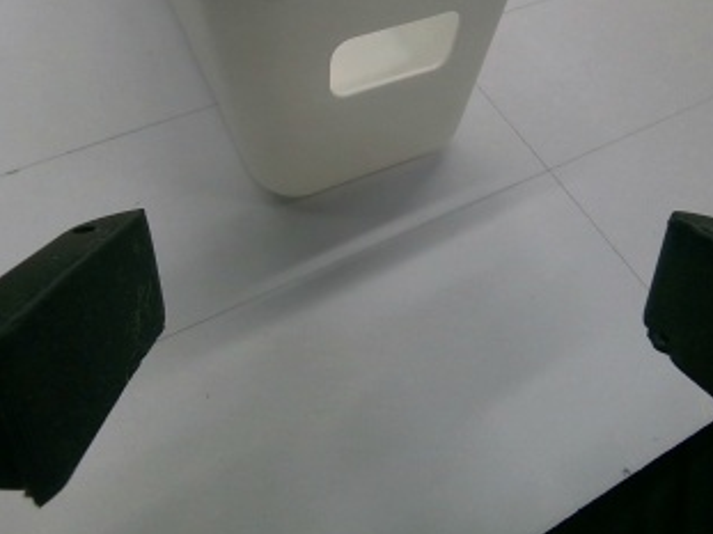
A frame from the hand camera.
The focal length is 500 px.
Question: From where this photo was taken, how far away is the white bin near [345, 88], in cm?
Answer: ~14.7 cm.

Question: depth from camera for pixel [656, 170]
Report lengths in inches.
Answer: ~8.1 in.

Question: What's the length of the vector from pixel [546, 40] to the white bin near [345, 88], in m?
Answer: ~0.150 m.

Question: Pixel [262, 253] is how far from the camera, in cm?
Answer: ~18.2 cm.

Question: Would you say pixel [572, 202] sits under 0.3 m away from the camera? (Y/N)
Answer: Y.

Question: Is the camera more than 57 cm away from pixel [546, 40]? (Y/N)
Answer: N.

